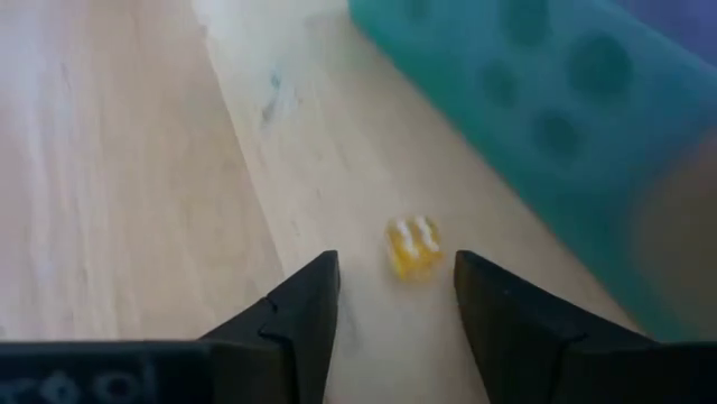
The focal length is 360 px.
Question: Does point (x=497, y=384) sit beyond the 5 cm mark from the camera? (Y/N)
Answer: Y.

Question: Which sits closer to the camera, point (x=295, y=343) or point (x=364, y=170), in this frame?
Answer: Point (x=295, y=343).

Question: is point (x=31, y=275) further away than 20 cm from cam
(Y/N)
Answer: N.

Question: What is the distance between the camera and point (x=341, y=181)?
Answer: 14.0 cm.

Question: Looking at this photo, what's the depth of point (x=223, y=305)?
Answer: 11.6 cm.

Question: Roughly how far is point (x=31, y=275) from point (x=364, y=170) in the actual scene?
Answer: 11.4 cm.

